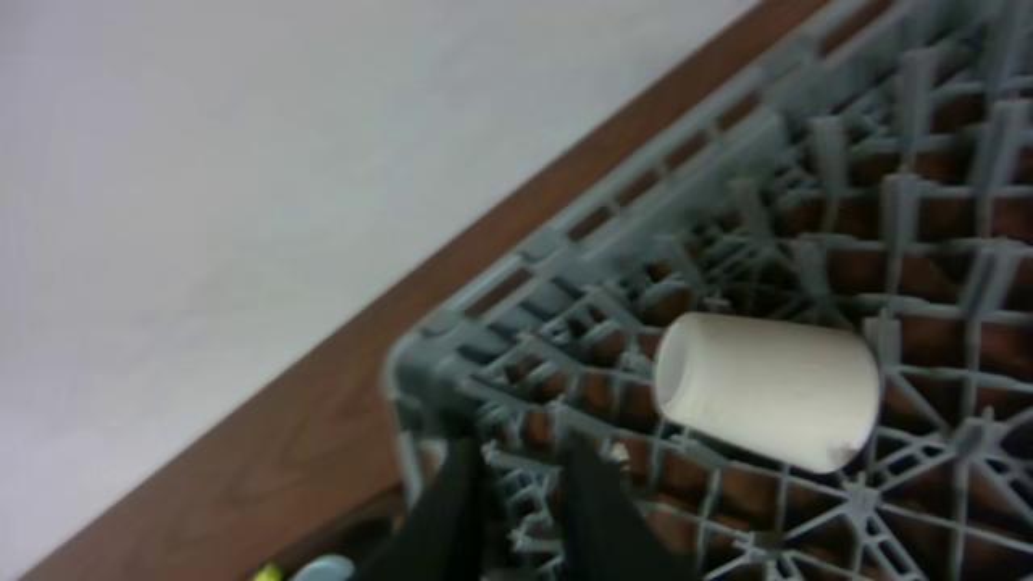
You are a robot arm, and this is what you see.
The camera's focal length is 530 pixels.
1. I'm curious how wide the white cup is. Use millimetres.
Approximately 62 millimetres.
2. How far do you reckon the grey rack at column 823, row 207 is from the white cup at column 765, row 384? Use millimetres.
Approximately 176 millimetres.
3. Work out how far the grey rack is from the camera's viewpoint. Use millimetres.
Approximately 347 millimetres.
